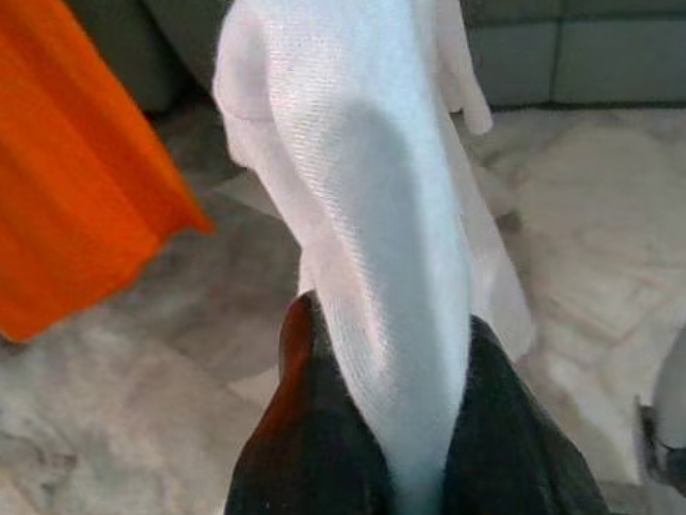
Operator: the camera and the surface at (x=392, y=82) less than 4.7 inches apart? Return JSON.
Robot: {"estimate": true}
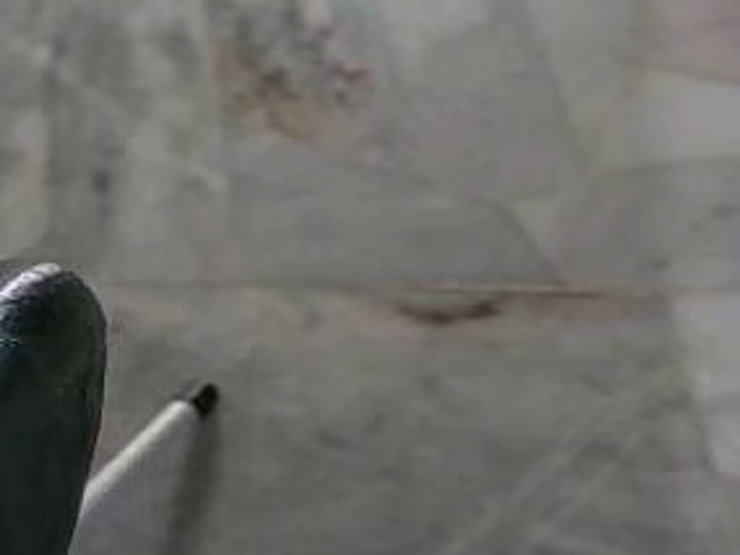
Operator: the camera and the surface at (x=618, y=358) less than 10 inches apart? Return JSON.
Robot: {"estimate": false}
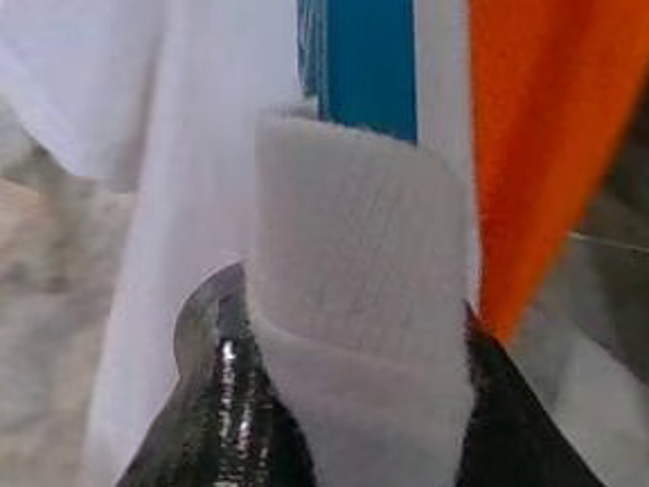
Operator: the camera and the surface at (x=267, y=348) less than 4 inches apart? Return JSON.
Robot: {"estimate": true}
